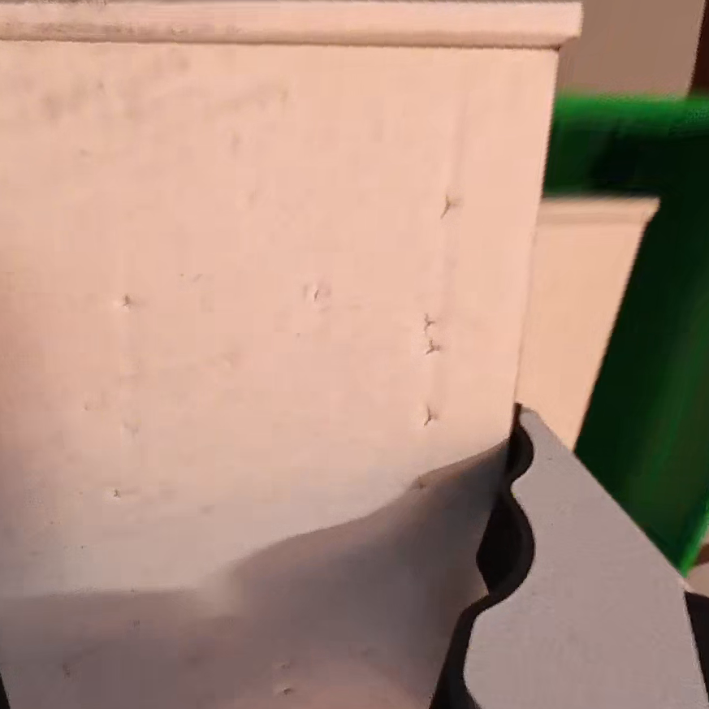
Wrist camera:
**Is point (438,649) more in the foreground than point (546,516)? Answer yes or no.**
no

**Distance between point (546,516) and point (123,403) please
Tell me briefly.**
Straight-line distance, point (546,516) to point (123,403): 0.069 m.

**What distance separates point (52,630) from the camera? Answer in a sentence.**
The depth of point (52,630) is 0.111 m.

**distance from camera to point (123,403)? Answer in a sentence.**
The range from the camera to point (123,403) is 0.108 m.

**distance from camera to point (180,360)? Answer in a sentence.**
The distance from the camera to point (180,360) is 0.109 m.

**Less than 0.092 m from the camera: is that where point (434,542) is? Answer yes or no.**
no

